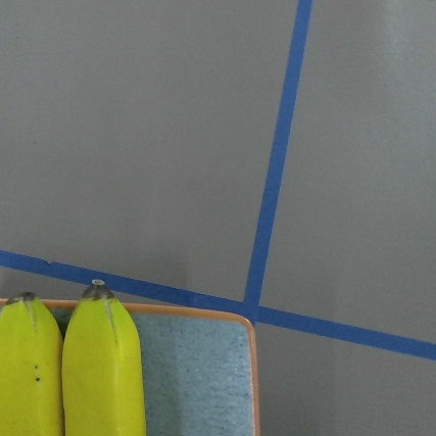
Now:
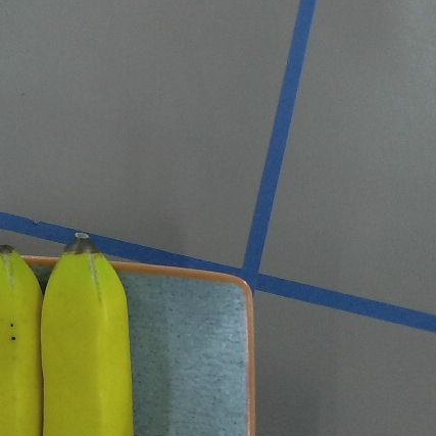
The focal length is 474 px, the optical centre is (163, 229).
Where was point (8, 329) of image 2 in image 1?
[33, 370]
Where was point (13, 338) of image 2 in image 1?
[37, 379]
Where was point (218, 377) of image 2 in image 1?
[225, 408]
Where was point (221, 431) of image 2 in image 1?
out of view
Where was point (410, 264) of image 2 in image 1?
[400, 294]
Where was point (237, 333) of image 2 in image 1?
[241, 367]
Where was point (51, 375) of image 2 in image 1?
[72, 411]
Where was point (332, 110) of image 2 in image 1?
[322, 152]
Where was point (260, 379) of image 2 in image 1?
[263, 406]
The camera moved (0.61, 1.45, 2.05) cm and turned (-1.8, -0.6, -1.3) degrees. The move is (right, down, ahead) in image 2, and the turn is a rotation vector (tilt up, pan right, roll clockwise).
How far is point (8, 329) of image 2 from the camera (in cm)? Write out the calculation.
Same point in image 1: (33, 370)
Lens distortion: small
With the camera's turn undone = (33, 370) rotated by (1.8, 0.6, 1.3) degrees = (36, 351)
Shift in x = 36 - 8 = 28 px
Pixels from centre = 36 - 163 = -127 px
Depth = (focal length × move right - pixels from centre × move ahead) / shift = (474 × 0.61 - (-127) × 2.05) / 28 = (289.14 - (-260.35)) / 28 = 549.49 / 28 = 19.6 cm
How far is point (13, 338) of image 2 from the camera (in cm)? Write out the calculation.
Same point in image 1: (37, 379)
Lens distortion: small
With the camera's turn undone = (37, 379) rotated by (1.8, 0.6, 1.3) degrees = (40, 360)
Shift in x = 40 - 13 = 27 px
Pixels from centre = 40 - 163 = -123 px
Depth = (focal length × move right - pixels from centre × move ahead) / shift = (474 × 0.61 - (-123) × 2.05) / 27 = (289.14 - (-252.15)) / 27 = 541.29 / 27 = 20.0 cm
